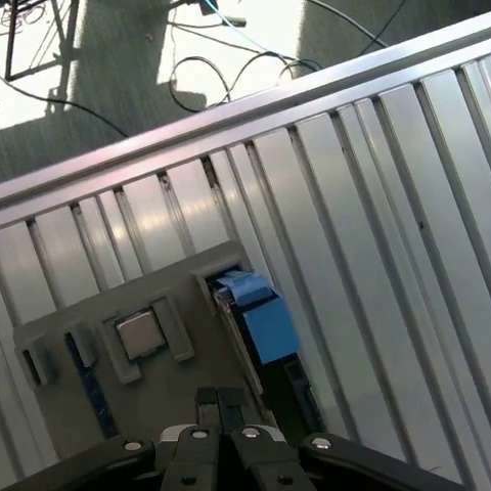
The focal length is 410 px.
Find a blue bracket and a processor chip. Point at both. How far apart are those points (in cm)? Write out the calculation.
Blue bracket: pixel (266, 320), depth: about 18.8 cm
Processor chip: pixel (138, 335), depth: about 32.7 cm
Difference across the image: about 8.5 cm
Depth difference = 32.7 - 18.8 = 13.9 cm
Straight-line distance = sqrt(difference across the image^2 + depth difference^2) = sqrt(8.5^2 + 13.9^2) = 16.3 cm
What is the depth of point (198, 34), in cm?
120.2
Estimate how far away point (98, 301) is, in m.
0.337
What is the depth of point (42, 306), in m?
0.344
